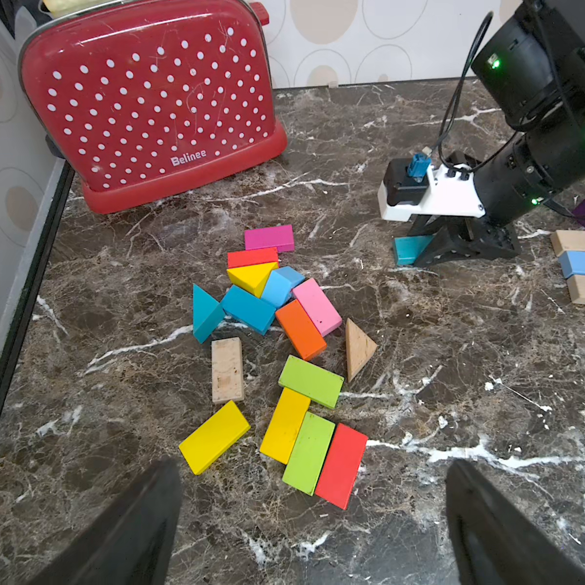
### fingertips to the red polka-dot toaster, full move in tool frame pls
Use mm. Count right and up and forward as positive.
(-165, +101, +335)

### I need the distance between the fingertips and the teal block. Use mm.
335

